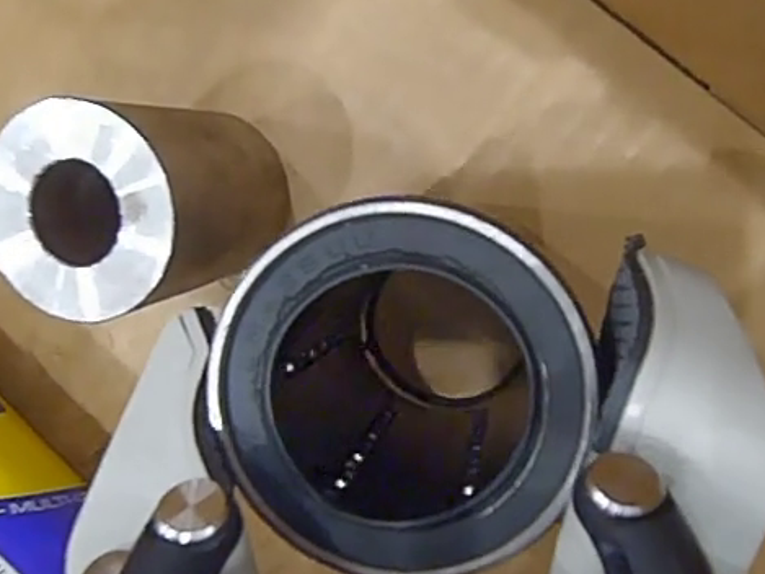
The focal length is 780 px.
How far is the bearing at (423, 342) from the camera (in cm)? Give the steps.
True size ~ 4.8 cm
Opposite edges: (325, 563), (480, 216)
Size in pixels = sqrt((480 - 325)**2 + (563 - 216)**2) = 380 px
Depth = focal length * true size / size in pixels = 780 * 4.8 / 380 = 9.9 cm
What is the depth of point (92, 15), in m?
0.18
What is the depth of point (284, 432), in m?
0.10
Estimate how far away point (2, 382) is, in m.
0.20
